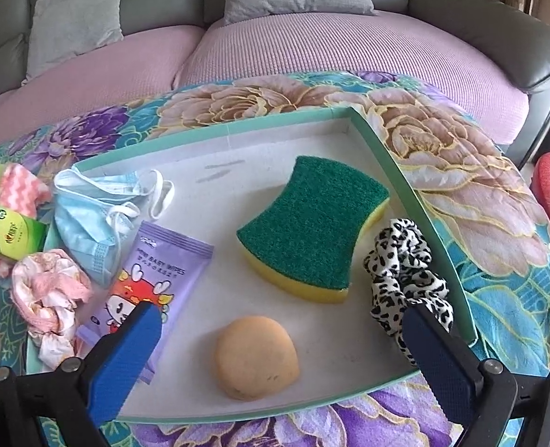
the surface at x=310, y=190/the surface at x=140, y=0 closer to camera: The surface at x=310, y=190.
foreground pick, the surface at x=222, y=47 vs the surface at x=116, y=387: The surface at x=116, y=387.
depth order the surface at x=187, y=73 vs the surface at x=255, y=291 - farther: The surface at x=187, y=73.
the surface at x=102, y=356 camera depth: 7.0 centimeters.
